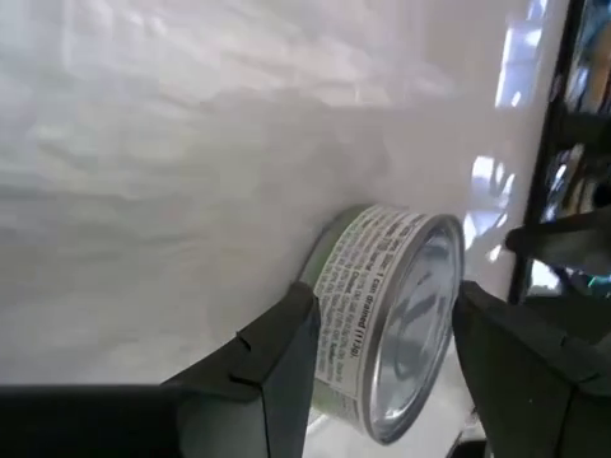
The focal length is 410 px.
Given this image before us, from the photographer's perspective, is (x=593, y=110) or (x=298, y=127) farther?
(x=593, y=110)

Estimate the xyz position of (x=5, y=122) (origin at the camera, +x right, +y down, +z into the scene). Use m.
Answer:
(-0.045, -0.016, 0.067)

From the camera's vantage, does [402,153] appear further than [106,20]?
Yes

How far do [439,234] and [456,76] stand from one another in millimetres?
111

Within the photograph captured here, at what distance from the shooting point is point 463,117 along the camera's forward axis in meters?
0.233

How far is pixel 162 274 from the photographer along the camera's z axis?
0.094 metres

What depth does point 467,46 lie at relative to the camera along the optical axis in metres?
0.216

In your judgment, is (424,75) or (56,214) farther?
(424,75)

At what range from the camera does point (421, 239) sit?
130mm

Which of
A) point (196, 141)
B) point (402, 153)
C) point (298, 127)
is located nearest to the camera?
point (196, 141)

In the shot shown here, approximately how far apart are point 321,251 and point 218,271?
1.53 inches

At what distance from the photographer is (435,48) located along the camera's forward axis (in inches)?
7.25

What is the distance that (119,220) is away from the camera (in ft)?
0.275

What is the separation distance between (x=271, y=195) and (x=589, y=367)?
0.083 metres

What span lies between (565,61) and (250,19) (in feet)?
1.783

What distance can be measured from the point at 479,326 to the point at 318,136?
0.073 metres

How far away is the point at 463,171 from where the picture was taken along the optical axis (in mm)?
252

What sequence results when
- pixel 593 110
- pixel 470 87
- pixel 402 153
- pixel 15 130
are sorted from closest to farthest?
pixel 15 130
pixel 402 153
pixel 470 87
pixel 593 110

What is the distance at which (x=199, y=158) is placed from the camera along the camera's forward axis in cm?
9.5

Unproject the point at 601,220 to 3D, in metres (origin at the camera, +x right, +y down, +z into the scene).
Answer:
(0.142, -0.004, 0.183)

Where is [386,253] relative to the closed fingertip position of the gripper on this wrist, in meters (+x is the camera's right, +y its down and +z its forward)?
(0.004, -0.013, 0.018)

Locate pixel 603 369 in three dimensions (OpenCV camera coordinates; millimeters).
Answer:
(44, 21, 56)

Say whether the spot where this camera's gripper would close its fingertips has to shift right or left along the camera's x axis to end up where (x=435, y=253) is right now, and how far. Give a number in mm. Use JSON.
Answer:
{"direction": "right", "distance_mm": 26}

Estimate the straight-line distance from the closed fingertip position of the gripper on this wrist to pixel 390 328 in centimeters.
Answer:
2.0

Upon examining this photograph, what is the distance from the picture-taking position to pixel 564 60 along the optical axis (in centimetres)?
48.9

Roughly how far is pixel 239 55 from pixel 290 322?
62mm

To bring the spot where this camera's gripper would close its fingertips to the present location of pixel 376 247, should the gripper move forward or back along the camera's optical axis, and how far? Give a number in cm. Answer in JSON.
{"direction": "forward", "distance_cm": 2.0}
